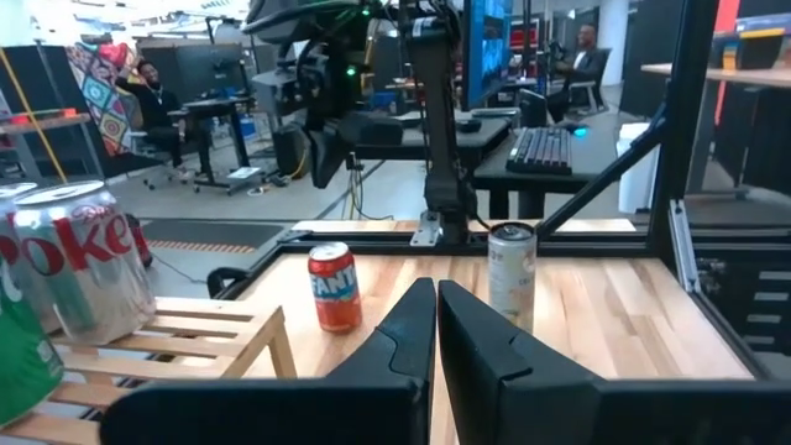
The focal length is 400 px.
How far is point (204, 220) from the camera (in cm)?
351.4
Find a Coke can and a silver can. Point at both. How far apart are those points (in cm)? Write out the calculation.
Coke can: pixel (78, 251), depth ≈ 28.6 cm
Silver can: pixel (512, 235), depth ≈ 47.6 cm
Gap in the image plane ≈ 36.7 cm
Depth gap = 47.6 - 28.6 = 19.0 cm
Straight-line distance = √(gap in the image plane² + depth gap²) = √(36.7² + 19.0²) = 41.3 cm
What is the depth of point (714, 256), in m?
0.685
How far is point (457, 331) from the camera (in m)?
0.081
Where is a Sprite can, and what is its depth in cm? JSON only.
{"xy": [31, 365], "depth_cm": 25.0}
